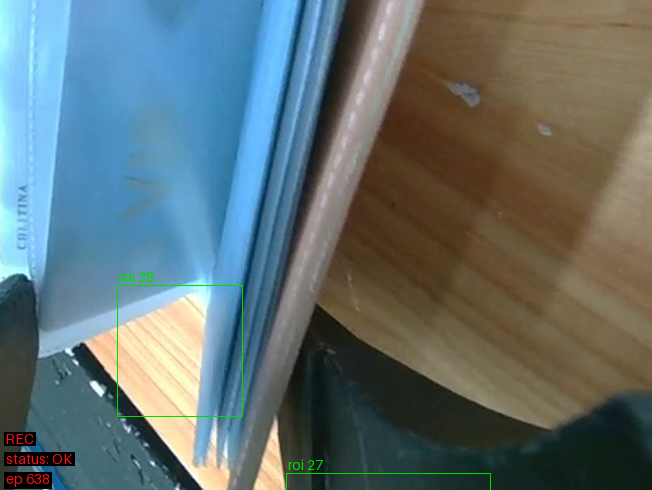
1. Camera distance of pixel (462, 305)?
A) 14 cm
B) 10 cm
A
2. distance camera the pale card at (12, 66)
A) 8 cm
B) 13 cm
B
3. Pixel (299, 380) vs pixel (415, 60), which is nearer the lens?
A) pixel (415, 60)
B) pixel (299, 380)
B
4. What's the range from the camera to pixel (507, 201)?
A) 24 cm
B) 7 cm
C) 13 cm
C
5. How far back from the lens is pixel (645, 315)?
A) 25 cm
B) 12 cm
B
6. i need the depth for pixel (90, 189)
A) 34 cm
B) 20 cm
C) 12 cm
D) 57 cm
C
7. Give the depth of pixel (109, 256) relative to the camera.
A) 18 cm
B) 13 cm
B
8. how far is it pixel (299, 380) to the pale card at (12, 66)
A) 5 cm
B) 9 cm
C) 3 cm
B
